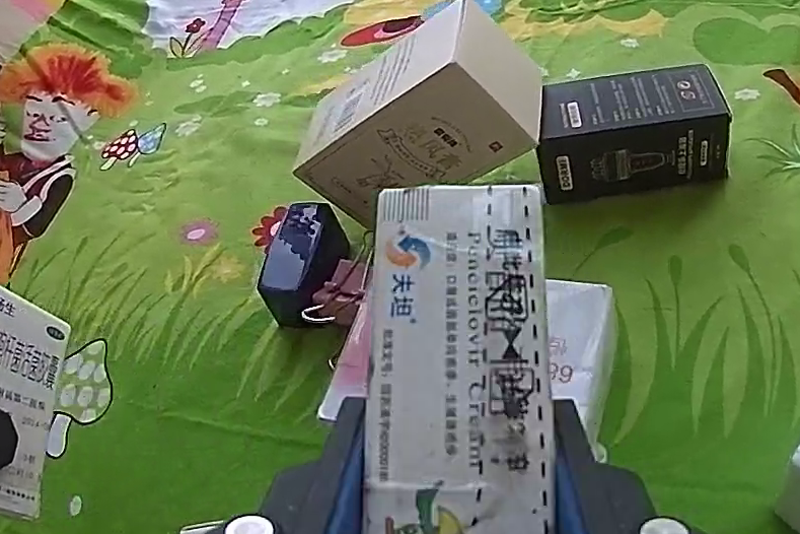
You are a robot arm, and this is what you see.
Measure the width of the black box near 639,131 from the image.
around 2.0 inches
